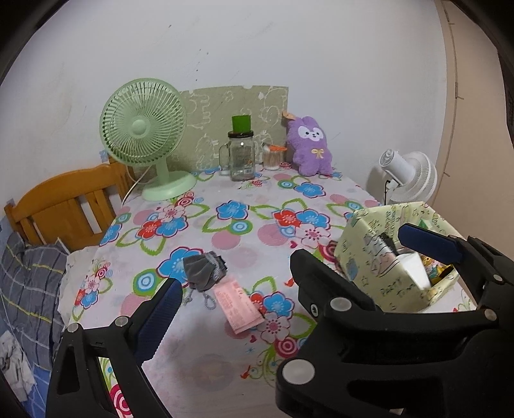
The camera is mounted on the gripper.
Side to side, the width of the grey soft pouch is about 59 mm.
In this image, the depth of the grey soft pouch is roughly 253 mm.
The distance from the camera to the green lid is 478 mm.
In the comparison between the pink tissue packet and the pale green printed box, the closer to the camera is the pale green printed box.
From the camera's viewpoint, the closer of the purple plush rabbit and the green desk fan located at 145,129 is the green desk fan.
